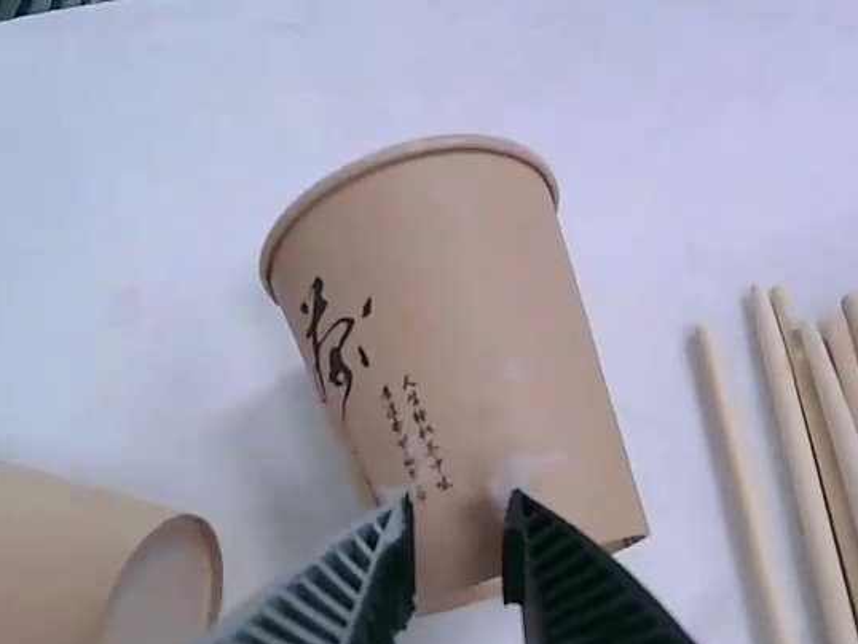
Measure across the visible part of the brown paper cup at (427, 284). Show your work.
True size ≈ 7.6 cm
Endpoints: (380, 151), (505, 501)
Size in pixels = √((505 - 380)² + (501 - 151)²) = 372 px
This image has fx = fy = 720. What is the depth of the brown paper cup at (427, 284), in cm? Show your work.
Depth = focal length · true size / size in pixels = 720 · 7.6 / 372 = 14.7 cm
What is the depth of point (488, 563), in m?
0.133
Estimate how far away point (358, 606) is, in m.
0.101
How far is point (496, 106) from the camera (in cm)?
25.4
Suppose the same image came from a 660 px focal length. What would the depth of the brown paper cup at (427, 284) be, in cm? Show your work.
Depth = focal length · true size / size in pixels = 660 · 7.6 / 372 = 13.5 cm
